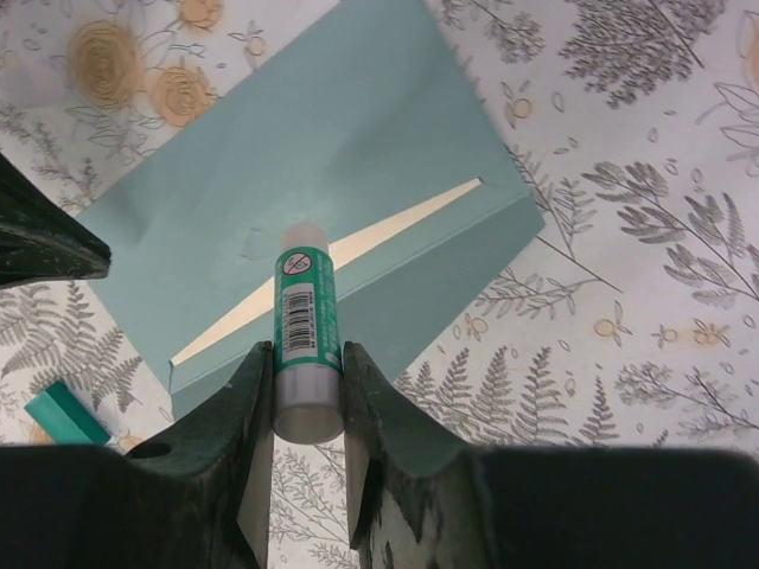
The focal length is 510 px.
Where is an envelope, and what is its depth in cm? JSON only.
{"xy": [348, 142], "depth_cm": 23.2}
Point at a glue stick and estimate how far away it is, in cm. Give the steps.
Position in the image: (306, 334)
Edge pixels: (274, 333), (337, 333)
Span in the image = 337 − 274 = 63 px
True span ≈ 1.7 cm
Distance from the camera = focal length × true span / span in the image = 510 × 1.7 / 63 = 13.8 cm
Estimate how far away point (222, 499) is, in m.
0.067
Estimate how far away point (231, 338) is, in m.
0.279
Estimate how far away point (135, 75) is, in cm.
24.2
